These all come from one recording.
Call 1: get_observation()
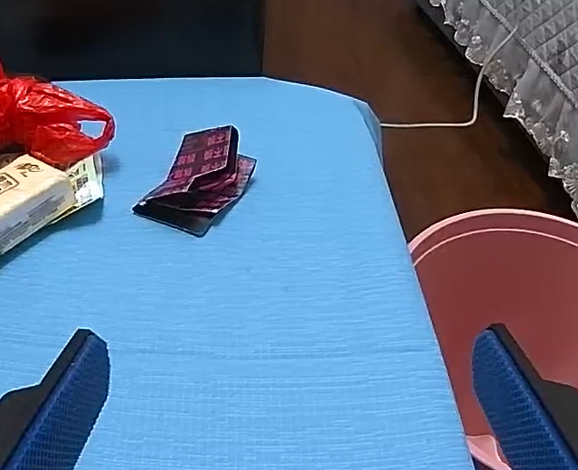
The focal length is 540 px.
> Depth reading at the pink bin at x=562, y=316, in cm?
43.1
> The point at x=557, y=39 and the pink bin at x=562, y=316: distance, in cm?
59.3
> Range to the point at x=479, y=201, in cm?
90.4
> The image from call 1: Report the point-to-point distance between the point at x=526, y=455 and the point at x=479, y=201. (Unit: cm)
87.4
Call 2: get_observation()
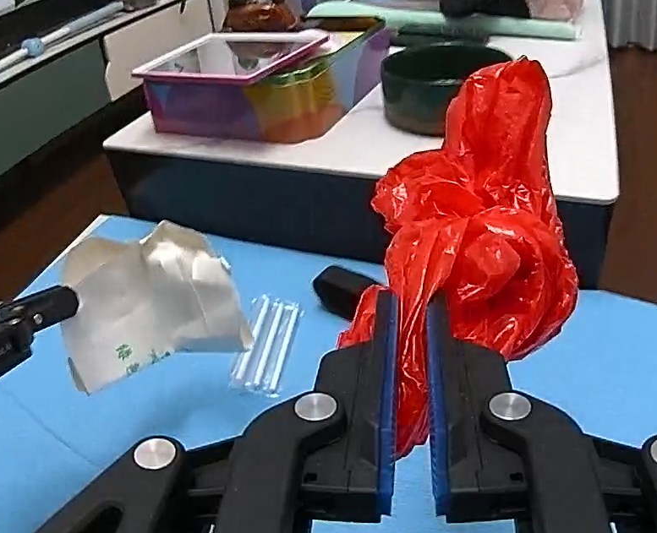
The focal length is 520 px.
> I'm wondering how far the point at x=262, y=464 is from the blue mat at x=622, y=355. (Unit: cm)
38.2
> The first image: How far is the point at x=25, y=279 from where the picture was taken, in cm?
28.2
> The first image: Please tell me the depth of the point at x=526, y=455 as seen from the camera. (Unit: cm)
8.5
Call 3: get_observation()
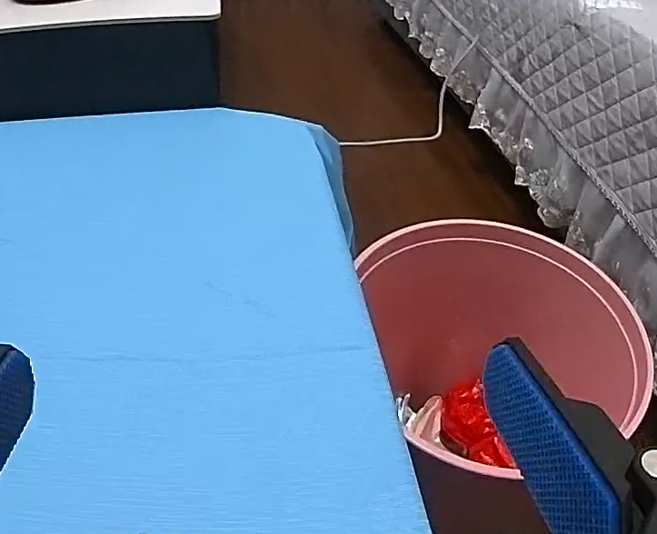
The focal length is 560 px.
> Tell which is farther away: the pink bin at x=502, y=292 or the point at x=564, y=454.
pink bin at x=502, y=292
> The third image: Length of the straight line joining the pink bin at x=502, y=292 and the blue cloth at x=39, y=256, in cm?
38.9
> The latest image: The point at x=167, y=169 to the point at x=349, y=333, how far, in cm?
21.9
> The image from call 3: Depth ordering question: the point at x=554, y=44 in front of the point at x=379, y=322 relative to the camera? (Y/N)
N
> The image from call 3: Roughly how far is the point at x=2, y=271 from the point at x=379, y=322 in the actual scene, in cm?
30.7
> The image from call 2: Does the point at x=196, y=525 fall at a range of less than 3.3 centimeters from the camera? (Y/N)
N
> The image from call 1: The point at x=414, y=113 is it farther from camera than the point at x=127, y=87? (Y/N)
Y
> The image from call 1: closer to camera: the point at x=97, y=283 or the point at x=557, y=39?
point at x=97, y=283
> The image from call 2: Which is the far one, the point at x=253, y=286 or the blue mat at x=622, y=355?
point at x=253, y=286
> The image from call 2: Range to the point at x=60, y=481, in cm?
35.9
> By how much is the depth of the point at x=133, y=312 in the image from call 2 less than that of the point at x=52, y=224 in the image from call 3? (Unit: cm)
5.3
